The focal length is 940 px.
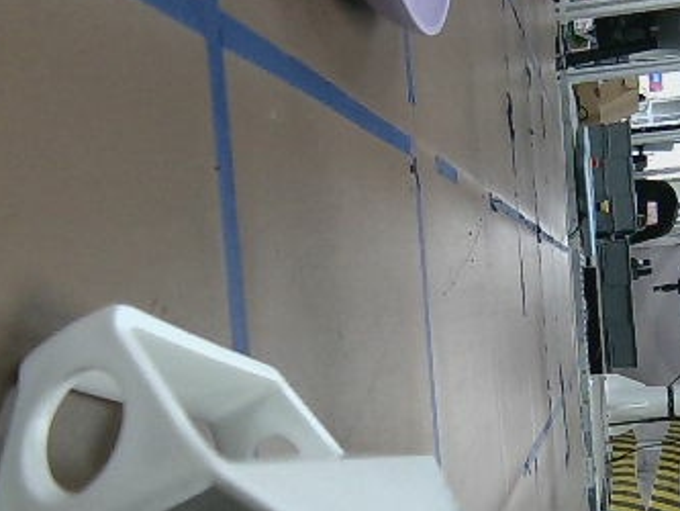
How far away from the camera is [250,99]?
269mm

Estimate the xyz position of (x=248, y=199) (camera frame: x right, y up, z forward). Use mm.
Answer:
(-24, 15, 260)

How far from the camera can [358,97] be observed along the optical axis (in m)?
0.379

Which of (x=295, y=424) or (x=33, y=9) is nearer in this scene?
(x=33, y=9)

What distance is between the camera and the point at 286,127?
0.968ft

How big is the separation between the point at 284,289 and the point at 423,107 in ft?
0.837

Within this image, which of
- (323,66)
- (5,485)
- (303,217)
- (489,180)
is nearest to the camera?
(5,485)

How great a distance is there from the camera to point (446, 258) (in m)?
0.536

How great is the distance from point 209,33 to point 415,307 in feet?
0.745

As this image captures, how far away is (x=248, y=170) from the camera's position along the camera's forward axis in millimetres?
262

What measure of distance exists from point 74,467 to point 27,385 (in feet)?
0.075

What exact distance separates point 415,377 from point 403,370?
24mm

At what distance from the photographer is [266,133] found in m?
0.279

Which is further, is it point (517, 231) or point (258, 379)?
point (517, 231)

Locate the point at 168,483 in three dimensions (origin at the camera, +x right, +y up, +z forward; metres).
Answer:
(-0.024, -0.031, 0.131)

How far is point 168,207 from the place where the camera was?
0.705ft

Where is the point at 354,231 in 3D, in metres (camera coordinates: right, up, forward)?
(0.006, 0.009, 0.360)

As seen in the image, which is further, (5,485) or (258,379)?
(258,379)

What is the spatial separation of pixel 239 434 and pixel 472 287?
0.431 m

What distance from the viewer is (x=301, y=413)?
0.211 m

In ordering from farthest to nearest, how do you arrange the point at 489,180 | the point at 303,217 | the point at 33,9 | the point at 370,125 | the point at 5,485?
the point at 489,180, the point at 370,125, the point at 303,217, the point at 33,9, the point at 5,485

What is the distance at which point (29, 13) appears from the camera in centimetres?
17.3

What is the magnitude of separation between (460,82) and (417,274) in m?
0.222
